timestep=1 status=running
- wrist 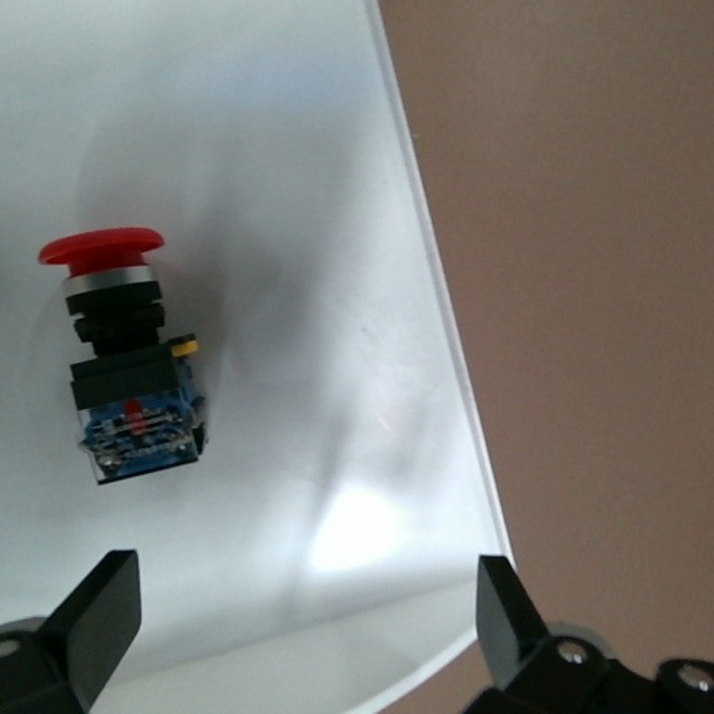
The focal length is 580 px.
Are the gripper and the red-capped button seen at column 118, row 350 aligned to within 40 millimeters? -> no
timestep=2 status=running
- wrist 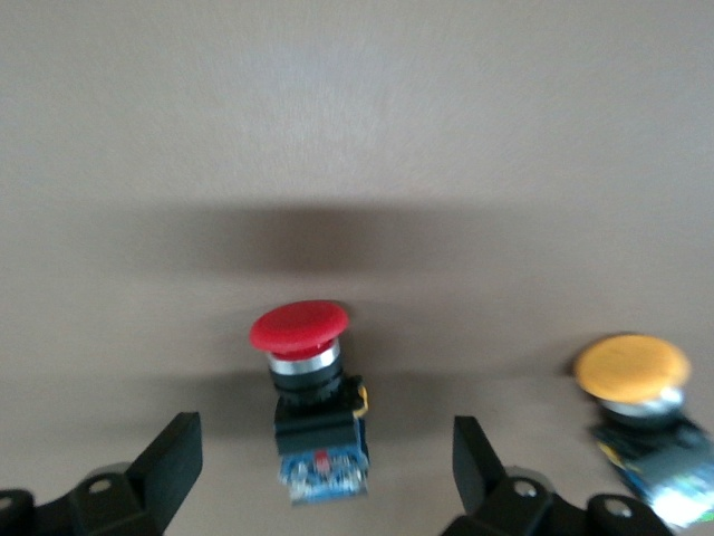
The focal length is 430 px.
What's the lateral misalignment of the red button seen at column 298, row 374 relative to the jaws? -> left by 13 millimeters
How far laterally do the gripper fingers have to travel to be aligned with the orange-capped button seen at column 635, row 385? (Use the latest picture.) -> right by 121 millimeters
